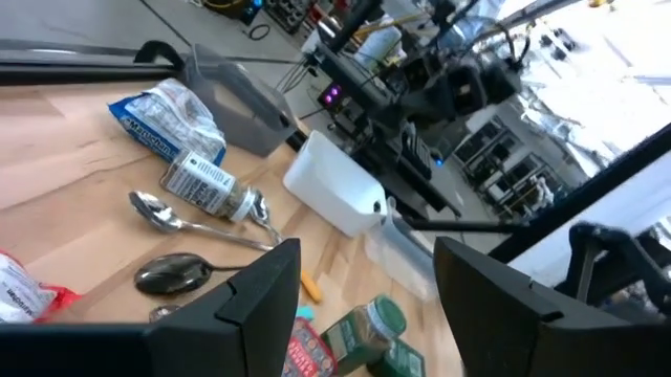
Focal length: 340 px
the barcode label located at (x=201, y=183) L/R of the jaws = Left.
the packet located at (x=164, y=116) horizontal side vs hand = Left.
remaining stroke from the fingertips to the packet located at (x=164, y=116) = 33.0cm.
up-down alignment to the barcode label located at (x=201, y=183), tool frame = Down 7.3cm.
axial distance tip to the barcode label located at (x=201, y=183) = 28.5cm.
